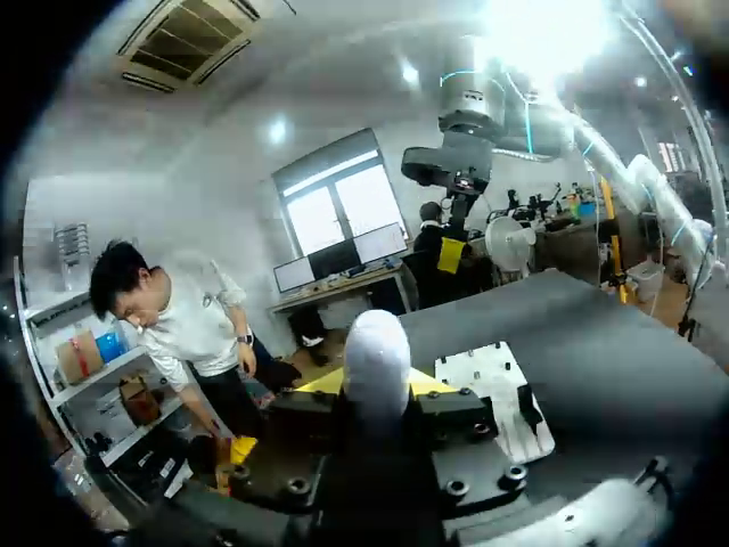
**Judging by depth only, is pixel 447,161 nearer to the viewer than pixel 366,196? Return a boolean.**
True

**Judging by depth only, is pixel 284,304 nearer to the viewer than pixel 573,248? Return a boolean.**
False

**Judging by depth only, is pixel 345,197 nearer to the viewer than pixel 496,166? Return a boolean.**
False

**what is distance of pixel 292,147 to the camera
[meters]**
2.71 m

**Can you estimate how far pixel 573,248 is from pixel 292,147? [meters]**
3.26 m

